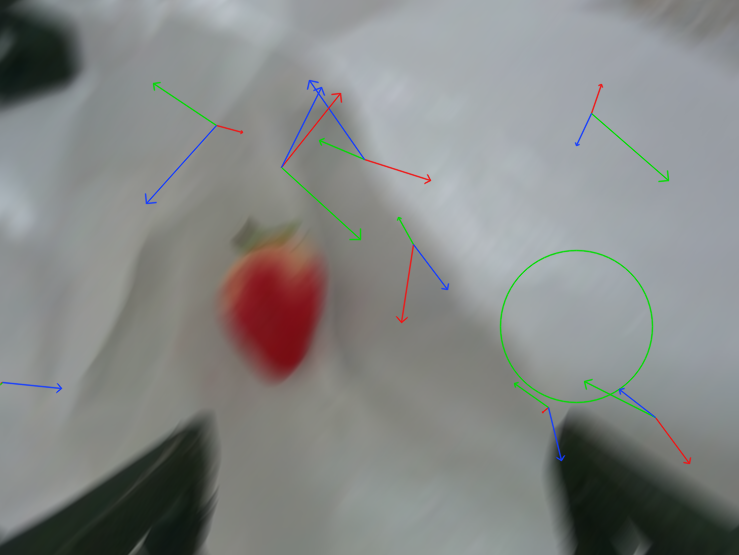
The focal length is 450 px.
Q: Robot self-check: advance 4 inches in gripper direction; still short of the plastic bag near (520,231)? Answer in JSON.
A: {"estimate": true}
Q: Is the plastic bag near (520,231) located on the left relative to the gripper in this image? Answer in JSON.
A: {"estimate": false}
